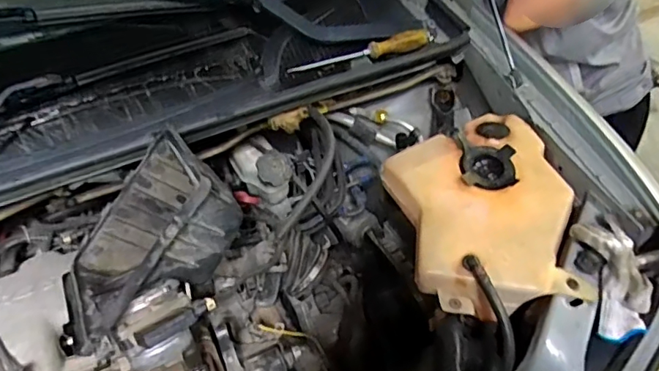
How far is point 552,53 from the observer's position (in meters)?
1.14

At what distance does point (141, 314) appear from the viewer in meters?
0.64

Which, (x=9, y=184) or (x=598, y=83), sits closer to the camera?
(x=9, y=184)

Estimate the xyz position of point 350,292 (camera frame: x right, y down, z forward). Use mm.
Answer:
(41, 208, 1009)

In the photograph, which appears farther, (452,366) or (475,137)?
(475,137)

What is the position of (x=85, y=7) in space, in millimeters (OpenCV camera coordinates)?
(-396, -288, 839)

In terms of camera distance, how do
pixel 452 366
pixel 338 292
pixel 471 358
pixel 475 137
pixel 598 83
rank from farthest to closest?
pixel 598 83 → pixel 338 292 → pixel 475 137 → pixel 471 358 → pixel 452 366

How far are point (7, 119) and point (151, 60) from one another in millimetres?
220

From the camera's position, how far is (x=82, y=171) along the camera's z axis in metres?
0.70

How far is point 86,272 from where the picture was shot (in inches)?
27.55

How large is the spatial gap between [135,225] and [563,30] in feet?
3.06

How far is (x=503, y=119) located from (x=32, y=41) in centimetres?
75.6

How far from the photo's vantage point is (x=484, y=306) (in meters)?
0.68

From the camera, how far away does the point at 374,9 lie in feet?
3.34

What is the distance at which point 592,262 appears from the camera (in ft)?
2.24

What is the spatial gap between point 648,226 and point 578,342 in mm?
226

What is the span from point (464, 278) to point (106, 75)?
0.60m

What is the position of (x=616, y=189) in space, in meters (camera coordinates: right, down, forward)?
(0.429, 0.006, 0.772)

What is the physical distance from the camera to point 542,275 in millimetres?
665

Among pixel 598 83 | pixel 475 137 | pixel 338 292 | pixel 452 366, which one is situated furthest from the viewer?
pixel 598 83

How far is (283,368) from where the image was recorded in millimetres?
698

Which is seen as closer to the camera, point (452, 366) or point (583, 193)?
point (452, 366)

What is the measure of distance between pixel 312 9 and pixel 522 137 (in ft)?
1.51
